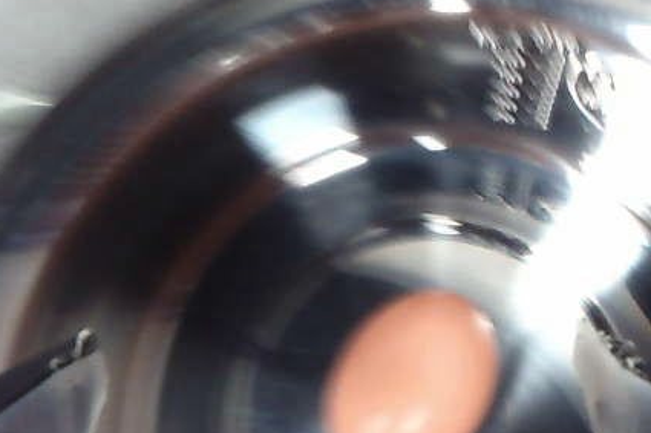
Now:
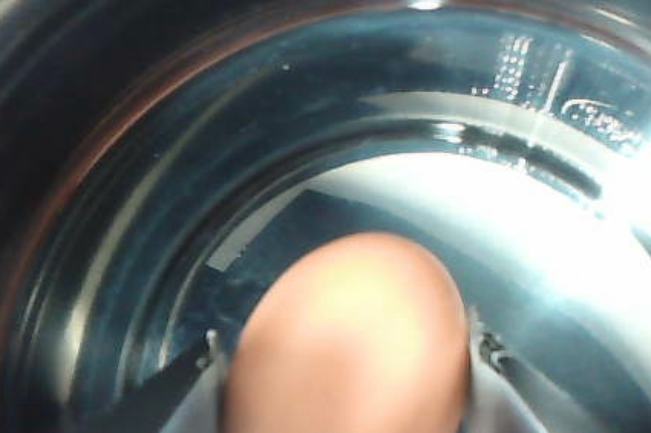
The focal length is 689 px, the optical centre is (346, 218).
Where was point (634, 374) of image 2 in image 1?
[566, 382]
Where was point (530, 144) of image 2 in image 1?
[489, 227]
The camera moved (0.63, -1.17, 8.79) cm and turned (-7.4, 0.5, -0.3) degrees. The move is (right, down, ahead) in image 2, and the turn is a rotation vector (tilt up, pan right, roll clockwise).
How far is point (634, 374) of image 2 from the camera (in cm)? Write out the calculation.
In image 1: (566, 382)
Lens distortion: small
Corrected for the turn = (566, 382) rotated by (7.4, -0.5, 0.3) degrees = (554, 291)
Shift in y = 291 - 374 = -83 px
Pixels from centre = 291 - 218 = 73 px
Depth = (focal length * move down - pixels from centre * move ahead) / shift = (689 * (-1.17) - 73 * 8.79) / (-83) = (-806.13 - 641.67) / (-83) = -1447.8 / (-83) = 17.4 cm
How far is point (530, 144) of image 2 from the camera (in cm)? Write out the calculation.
In image 1: (489, 227)
Lens distortion: small
Corrected for the turn = (489, 227) rotated by (7.4, -0.5, 0.3) degrees = (484, 138)
Shift in x = 484 - 530 = -46 px
Pixels from centre = 484 - 346 = 138 px
Depth = (focal length * move right - pixels from centre * move ahead) / shift = (689 * 0.63 - 138 * 8.79) / (-46) = (434.07 - 1213.02) / (-46) = -778.95 / (-46) = 16.9 cm
